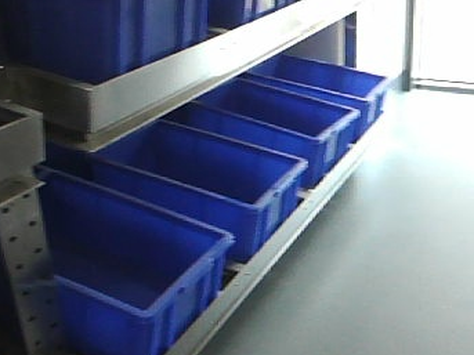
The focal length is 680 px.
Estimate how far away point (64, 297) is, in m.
1.26
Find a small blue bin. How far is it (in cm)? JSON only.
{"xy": [76, 24], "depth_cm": 101.7}
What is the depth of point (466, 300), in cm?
192.2
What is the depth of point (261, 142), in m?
2.10
